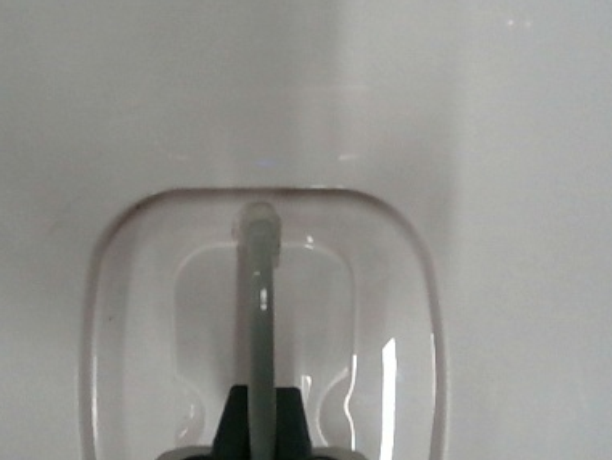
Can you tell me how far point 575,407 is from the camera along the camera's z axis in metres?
0.168

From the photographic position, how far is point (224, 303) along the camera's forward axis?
165 millimetres

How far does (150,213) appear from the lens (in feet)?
0.526

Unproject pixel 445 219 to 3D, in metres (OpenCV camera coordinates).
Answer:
(0.036, -0.003, 0.159)

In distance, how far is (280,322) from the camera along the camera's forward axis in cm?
16.5

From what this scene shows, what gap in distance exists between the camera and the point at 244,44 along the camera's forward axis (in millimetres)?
148

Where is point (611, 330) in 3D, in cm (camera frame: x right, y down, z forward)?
(8.0, 2.6, 16.4)

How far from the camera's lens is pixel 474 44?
0.488 ft

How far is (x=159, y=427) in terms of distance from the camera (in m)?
0.173

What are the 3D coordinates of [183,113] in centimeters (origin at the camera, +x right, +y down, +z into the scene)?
(-3.0, -2.9, 15.3)

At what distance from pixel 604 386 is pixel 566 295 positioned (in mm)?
29

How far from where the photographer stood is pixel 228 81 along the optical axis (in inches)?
5.93

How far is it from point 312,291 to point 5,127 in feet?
0.288

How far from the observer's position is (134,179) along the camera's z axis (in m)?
0.157

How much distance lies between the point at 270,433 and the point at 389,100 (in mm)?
83

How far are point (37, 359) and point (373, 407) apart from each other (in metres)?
0.091

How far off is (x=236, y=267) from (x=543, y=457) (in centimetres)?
9.8

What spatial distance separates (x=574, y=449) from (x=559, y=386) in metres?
0.019
